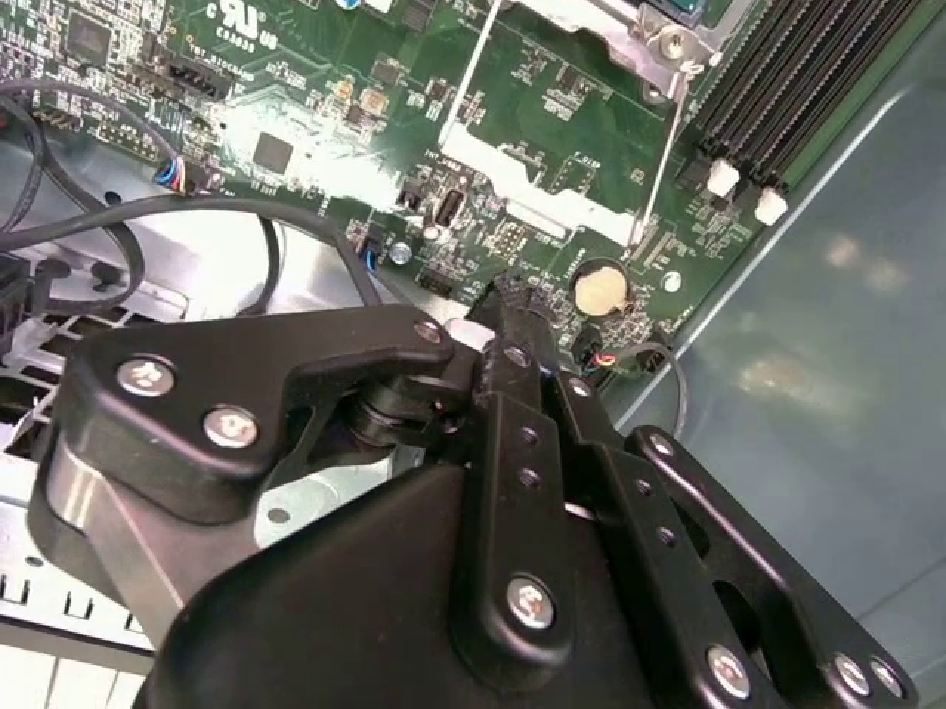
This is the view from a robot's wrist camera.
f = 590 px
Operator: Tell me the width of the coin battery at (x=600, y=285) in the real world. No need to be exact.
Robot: 0.02 m
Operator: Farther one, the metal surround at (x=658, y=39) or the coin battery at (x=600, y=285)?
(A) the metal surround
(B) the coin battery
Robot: B
